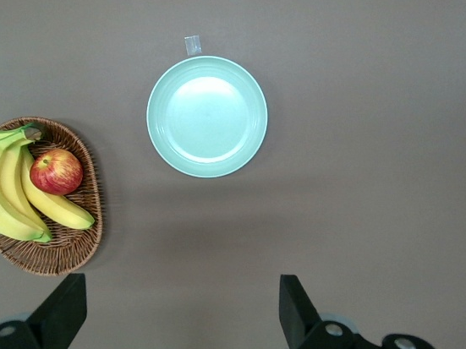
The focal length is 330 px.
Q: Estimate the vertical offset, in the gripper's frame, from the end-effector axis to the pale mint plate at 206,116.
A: 9.7 centimetres up.
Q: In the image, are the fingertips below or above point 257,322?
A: Above.
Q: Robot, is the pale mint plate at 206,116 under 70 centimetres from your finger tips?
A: Yep.
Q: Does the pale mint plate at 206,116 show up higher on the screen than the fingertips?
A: Yep.
